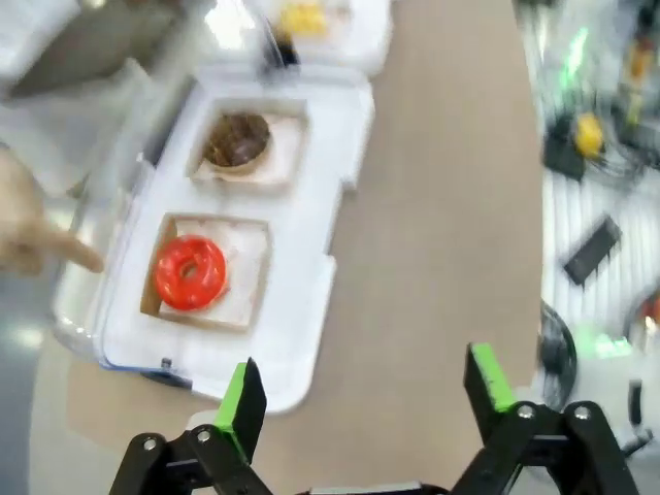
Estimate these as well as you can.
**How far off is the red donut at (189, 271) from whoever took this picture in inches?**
16.2 inches

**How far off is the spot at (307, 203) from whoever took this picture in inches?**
17.8 inches

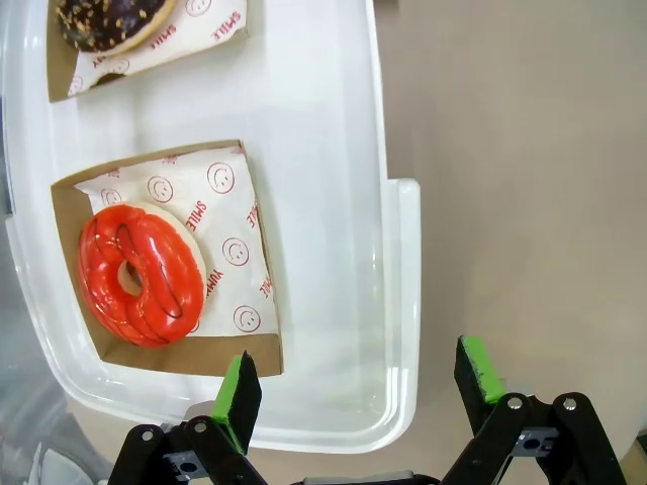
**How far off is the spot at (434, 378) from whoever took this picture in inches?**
9.0 inches

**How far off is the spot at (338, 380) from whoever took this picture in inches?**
8.9 inches

